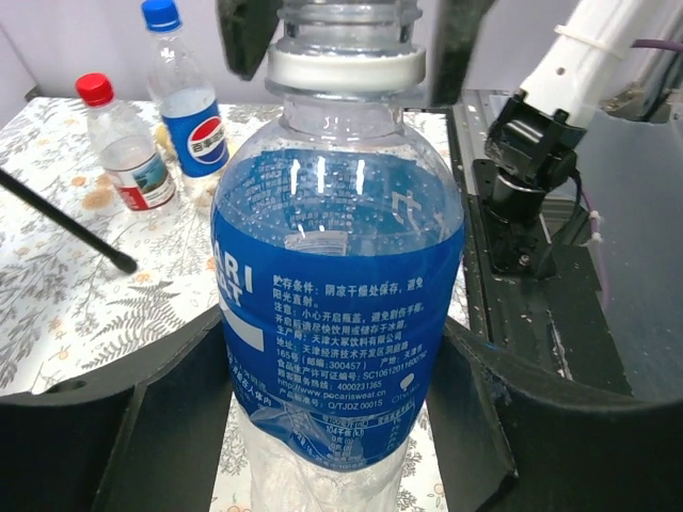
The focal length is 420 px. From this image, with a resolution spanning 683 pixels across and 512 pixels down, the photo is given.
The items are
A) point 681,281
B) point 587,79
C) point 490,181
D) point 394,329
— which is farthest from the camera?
point 490,181

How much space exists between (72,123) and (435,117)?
58.5cm

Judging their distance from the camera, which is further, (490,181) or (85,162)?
(85,162)

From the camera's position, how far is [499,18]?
0.626 meters

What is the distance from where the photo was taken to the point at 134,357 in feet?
0.305

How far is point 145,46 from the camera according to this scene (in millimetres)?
685

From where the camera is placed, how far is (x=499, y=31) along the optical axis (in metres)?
0.640

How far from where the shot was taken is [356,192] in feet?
0.266

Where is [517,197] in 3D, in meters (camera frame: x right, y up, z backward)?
(0.210, 0.071, -0.475)

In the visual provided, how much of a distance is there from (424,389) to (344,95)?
0.077m

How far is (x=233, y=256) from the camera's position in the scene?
0.282ft

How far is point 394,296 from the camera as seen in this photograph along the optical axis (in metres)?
0.082

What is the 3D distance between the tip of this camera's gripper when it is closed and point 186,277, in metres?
0.355

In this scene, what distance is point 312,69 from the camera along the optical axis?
0.253 ft

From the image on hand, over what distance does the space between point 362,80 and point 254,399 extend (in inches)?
3.19

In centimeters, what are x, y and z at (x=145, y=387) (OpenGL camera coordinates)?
(-3.4, -2.3, -7.5)

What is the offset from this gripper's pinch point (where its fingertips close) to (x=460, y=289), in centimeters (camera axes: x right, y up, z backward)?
(13.9, -1.4, -30.2)

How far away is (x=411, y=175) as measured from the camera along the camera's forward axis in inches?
3.39

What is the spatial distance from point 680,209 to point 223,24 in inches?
25.65

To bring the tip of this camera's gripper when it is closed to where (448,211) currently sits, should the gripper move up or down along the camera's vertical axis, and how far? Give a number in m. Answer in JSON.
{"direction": "up", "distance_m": 0.028}

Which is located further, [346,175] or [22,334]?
[22,334]

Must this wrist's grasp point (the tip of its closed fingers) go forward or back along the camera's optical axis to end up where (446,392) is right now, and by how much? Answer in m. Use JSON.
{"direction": "back", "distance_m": 0.039}

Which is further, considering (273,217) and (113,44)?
(113,44)

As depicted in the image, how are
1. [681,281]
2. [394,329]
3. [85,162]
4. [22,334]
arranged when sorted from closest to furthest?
[394,329] → [22,334] → [681,281] → [85,162]

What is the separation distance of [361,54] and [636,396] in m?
0.434

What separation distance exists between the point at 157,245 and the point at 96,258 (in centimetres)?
7.0

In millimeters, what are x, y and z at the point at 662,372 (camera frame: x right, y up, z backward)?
(310, -106, -390)
